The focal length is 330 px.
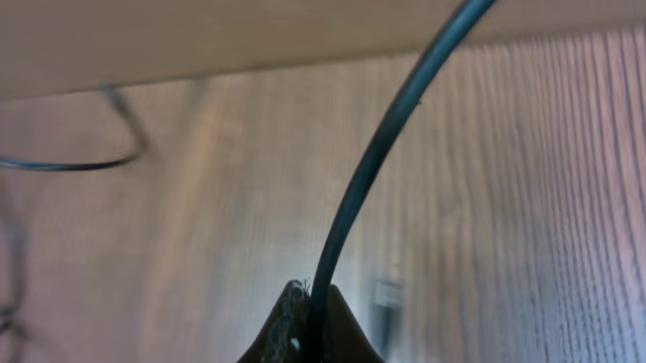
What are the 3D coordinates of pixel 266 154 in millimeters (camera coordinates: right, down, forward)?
(-45, -21, 277)

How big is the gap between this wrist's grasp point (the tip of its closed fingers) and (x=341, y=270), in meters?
0.145

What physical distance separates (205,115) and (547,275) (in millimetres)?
295

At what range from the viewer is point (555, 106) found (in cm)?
22.6

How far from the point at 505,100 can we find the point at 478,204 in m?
0.080

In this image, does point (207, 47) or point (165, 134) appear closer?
point (207, 47)

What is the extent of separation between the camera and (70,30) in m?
0.254

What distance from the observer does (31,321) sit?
0.969 feet

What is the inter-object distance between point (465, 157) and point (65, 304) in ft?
1.183

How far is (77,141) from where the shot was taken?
34.2 centimetres

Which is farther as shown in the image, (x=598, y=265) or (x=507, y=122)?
(x=507, y=122)

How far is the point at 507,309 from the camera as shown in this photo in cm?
20.2

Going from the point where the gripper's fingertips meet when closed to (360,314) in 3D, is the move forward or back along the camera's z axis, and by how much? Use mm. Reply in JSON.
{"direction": "forward", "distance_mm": 130}

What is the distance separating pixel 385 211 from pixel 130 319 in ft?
0.743

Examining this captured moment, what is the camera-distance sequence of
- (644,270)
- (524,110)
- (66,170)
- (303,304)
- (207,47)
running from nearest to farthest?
(303,304), (644,270), (524,110), (207,47), (66,170)

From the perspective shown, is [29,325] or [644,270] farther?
[29,325]

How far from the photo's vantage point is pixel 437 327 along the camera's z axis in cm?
21.0

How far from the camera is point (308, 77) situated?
28.5 cm

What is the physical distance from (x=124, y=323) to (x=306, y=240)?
17.0 centimetres

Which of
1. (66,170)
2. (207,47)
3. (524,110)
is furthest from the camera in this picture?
(66,170)

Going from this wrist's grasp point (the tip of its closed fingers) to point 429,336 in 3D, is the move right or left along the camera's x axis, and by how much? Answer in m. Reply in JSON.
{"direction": "right", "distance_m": 0.071}

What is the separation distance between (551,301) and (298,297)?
7.55 inches

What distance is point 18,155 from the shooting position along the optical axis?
0.360 m

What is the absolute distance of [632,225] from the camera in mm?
197

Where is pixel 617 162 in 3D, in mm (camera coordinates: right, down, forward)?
(190, -11, 207)

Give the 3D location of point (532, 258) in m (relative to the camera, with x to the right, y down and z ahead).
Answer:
(0.135, 0.050, 0.206)

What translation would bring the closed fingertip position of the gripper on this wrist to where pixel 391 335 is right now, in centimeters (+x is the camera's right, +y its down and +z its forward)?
(4.7, 6.8, 12.1)
